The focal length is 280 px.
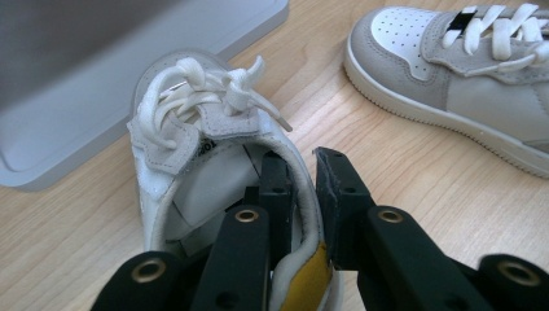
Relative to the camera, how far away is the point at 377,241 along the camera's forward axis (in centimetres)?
6.4

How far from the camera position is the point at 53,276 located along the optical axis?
0.159 metres

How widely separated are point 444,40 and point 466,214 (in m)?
0.098

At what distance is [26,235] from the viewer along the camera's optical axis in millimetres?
169

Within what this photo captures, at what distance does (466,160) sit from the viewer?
0.569 feet

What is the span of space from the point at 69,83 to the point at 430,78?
242mm

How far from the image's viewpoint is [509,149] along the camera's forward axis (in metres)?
0.158

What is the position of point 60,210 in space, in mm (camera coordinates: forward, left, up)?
(174, 134, -34)

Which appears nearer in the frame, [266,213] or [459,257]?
[266,213]

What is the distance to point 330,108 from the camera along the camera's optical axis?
0.194 meters

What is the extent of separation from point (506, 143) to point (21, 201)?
0.294m

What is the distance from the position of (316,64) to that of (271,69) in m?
0.034

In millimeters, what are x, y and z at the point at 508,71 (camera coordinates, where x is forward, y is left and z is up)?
(132, -110, 40)

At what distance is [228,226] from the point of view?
0.068 m

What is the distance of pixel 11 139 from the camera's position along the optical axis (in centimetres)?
18.6

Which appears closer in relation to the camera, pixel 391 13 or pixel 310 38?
pixel 391 13

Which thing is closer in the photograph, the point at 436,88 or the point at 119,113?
the point at 436,88
